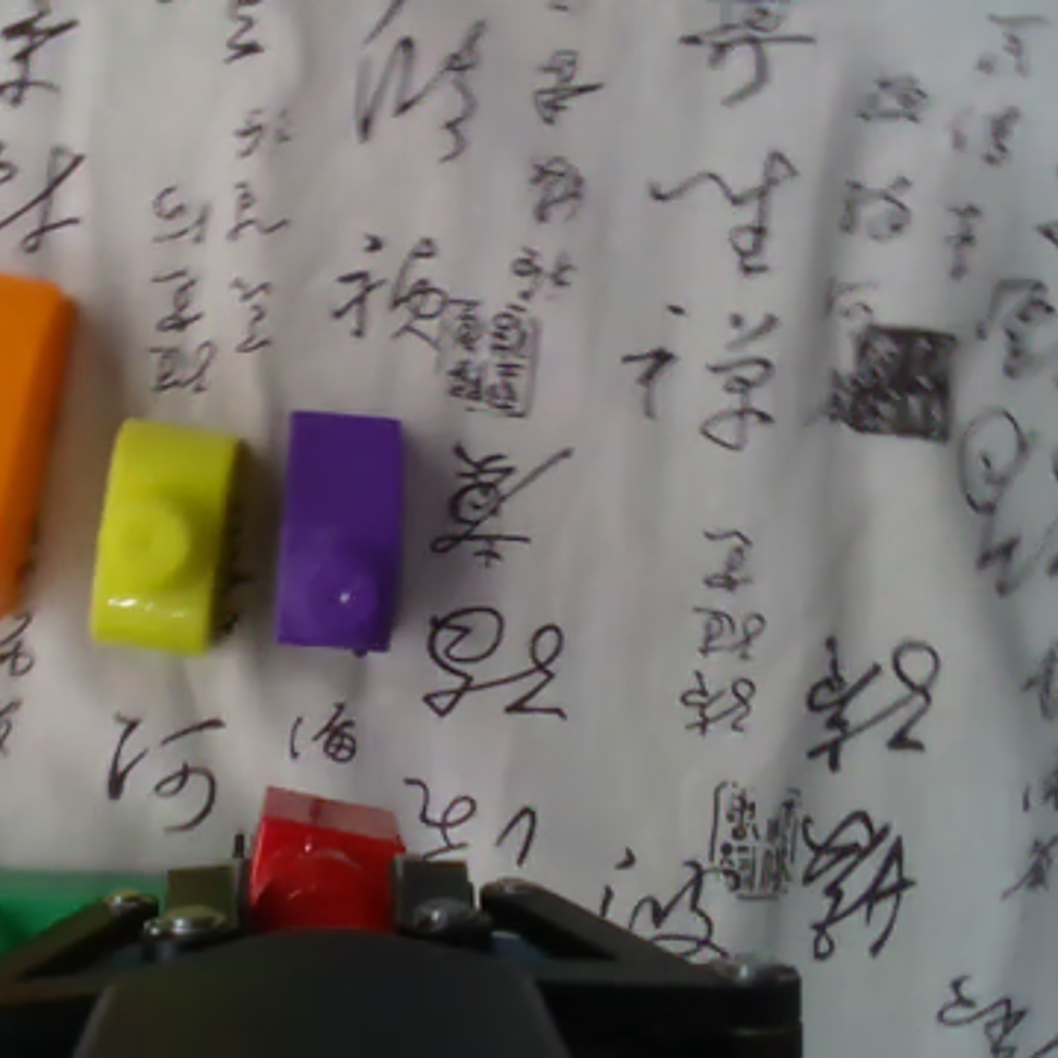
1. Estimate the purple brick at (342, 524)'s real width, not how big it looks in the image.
1.2 inches.
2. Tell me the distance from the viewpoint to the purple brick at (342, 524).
13.5 inches.
